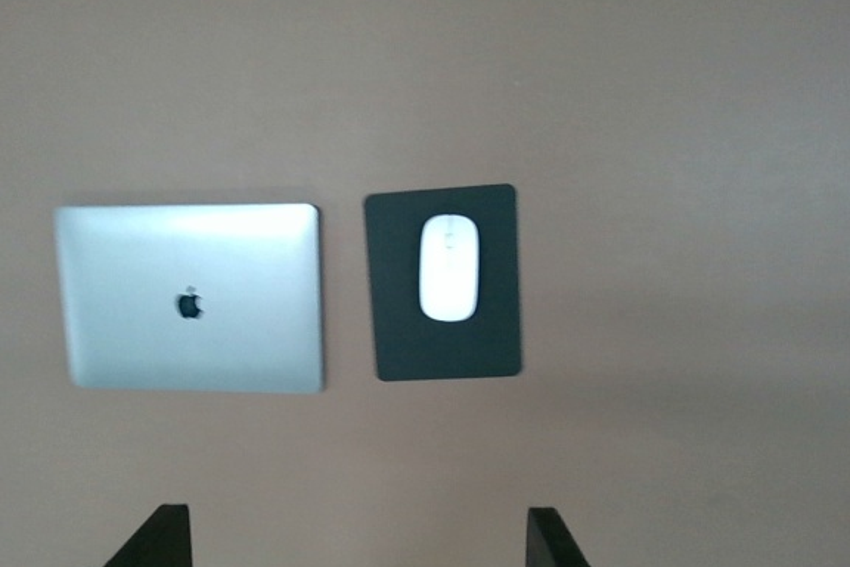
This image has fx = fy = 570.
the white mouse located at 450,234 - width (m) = 0.061
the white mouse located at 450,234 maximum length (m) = 0.113
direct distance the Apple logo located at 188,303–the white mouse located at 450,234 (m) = 0.304
